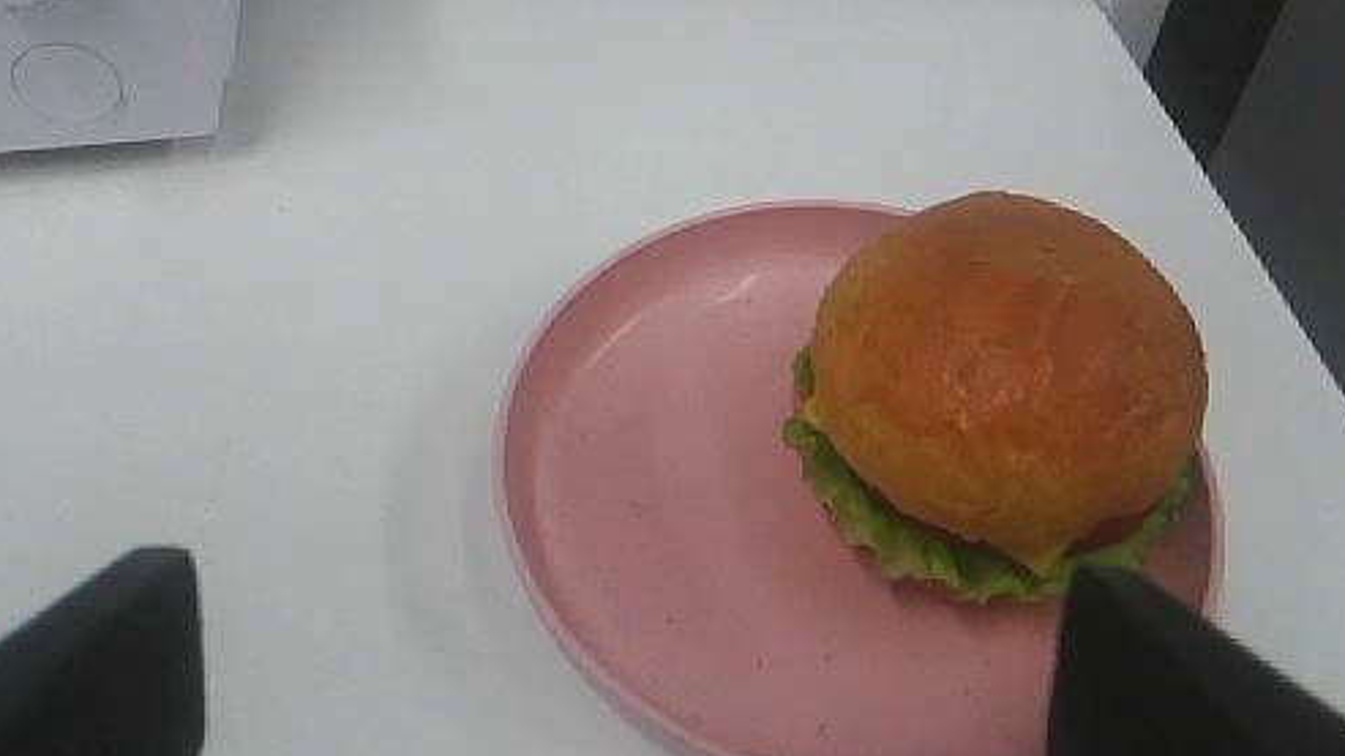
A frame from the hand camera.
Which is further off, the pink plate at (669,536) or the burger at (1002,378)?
I'd go with the pink plate.
